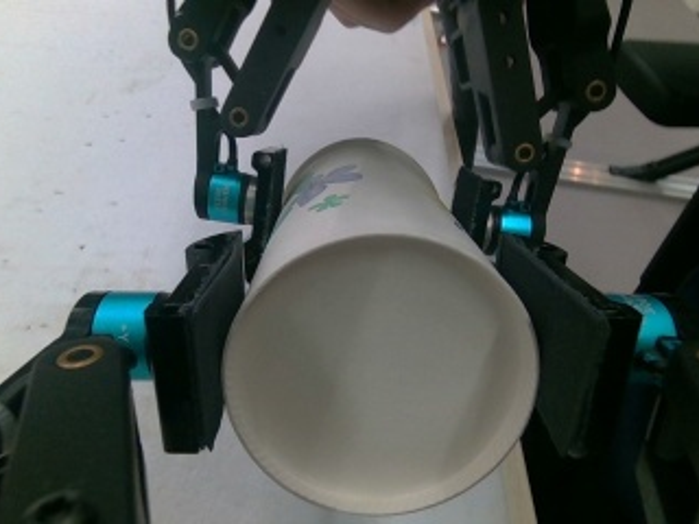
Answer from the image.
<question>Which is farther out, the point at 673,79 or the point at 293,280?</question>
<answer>The point at 673,79.</answer>
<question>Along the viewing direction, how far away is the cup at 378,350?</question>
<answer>About 7.9 centimeters.</answer>
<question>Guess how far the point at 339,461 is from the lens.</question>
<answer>About 8.3 centimeters.</answer>
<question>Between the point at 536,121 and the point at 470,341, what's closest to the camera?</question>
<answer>The point at 470,341.</answer>
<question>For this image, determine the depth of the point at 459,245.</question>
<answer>About 7.6 centimeters.</answer>
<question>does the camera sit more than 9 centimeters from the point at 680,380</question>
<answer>No.</answer>
